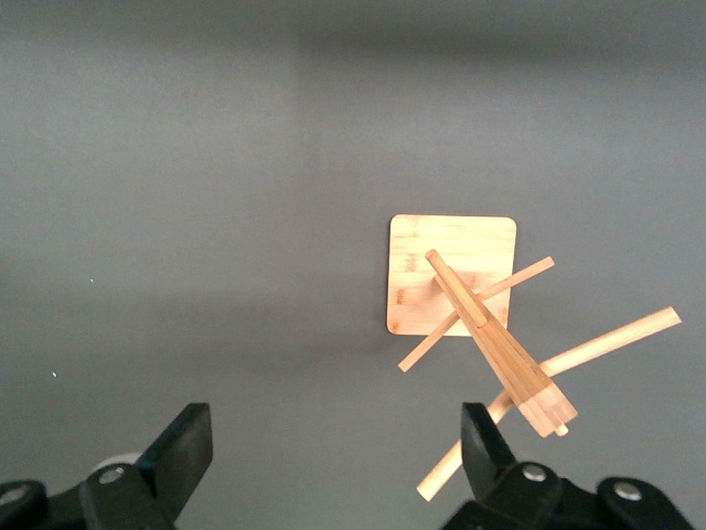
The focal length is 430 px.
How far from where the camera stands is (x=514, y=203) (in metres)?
0.548

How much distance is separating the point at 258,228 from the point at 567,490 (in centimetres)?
50.5

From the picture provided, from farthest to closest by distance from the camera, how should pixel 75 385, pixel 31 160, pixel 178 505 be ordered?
pixel 75 385 → pixel 31 160 → pixel 178 505

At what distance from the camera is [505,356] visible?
28.4cm

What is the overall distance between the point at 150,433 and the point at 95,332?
0.167 metres

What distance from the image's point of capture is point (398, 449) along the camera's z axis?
2.019 ft

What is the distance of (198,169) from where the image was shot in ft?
1.809

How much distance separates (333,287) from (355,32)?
32.0cm

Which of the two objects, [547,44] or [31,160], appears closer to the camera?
[547,44]

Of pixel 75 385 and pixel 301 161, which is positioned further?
pixel 75 385

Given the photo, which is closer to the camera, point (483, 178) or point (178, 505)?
point (178, 505)

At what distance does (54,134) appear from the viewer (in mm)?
548

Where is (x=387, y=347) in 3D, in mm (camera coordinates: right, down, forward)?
(43, 111, 588)

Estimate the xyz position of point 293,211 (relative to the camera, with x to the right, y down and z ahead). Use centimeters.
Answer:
(-8.1, -7.2, 55.8)

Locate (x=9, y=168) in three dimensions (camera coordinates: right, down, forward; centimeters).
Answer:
(-45.8, -13.0, 55.8)

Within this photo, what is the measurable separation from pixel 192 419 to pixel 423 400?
506mm

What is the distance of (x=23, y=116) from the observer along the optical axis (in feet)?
1.790

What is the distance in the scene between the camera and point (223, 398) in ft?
1.994

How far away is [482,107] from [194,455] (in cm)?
51.3

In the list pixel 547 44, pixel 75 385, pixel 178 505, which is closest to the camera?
pixel 178 505

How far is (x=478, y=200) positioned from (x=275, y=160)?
0.871ft

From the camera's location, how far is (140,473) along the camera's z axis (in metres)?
0.113

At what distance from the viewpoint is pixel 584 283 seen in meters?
0.565
